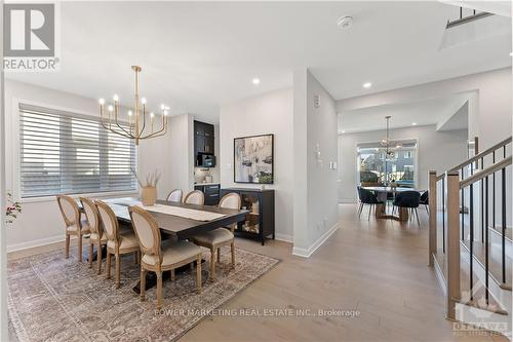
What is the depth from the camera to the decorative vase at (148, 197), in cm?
307.2
